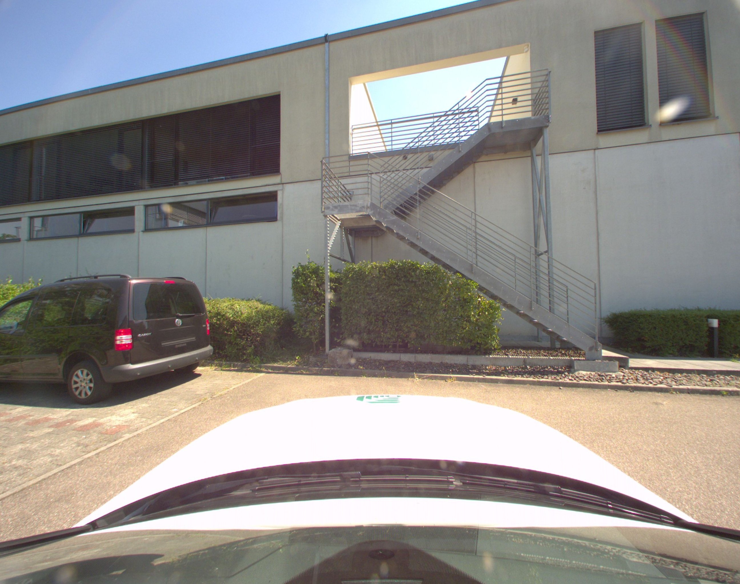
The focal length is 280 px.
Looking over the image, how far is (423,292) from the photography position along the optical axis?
545 centimetres

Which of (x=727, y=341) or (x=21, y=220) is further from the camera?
(x=21, y=220)

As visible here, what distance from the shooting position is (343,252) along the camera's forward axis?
831 centimetres

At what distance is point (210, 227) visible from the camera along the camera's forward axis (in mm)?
9372

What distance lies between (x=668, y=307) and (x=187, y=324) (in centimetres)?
997

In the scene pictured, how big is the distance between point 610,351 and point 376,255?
5865 mm

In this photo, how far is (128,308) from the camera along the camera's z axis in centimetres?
404

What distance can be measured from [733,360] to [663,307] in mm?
1370

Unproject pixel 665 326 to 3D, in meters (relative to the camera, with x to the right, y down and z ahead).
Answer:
(5.78, 0.72, 5.51)

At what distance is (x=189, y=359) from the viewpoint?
4.69 meters

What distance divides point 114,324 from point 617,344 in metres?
9.67

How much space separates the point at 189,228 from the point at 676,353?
13.4 metres

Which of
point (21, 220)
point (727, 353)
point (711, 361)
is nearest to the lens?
point (711, 361)

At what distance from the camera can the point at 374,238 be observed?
26.7ft

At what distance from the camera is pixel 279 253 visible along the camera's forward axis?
28.7 ft

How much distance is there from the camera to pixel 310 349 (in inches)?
253

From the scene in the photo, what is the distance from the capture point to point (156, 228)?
1039 cm

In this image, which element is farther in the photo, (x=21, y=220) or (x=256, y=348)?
(x=21, y=220)

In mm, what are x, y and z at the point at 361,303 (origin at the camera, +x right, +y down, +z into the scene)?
(-297, 270, 5779)

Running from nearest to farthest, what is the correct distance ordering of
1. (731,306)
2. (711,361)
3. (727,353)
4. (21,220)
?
(711,361) → (727,353) → (731,306) → (21,220)

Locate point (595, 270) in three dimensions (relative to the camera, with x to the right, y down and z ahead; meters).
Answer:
(5.47, -0.49, 6.89)

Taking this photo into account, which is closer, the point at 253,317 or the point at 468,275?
the point at 468,275

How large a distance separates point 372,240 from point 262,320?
377 centimetres
